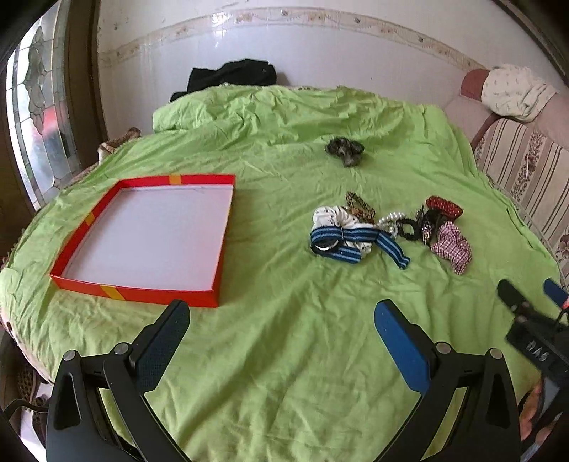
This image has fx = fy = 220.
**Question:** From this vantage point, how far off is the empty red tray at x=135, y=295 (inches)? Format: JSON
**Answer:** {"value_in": 7.6}

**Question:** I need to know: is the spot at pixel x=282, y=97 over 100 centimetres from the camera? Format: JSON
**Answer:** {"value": false}

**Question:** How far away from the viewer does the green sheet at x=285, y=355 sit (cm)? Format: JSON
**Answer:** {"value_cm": 17.6}

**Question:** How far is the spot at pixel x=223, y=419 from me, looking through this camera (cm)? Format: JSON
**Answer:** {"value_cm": 12.7}

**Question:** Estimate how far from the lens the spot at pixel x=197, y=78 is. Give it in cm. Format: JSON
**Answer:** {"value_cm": 63.1}

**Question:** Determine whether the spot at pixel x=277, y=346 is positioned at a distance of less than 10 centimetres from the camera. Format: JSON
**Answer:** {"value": false}

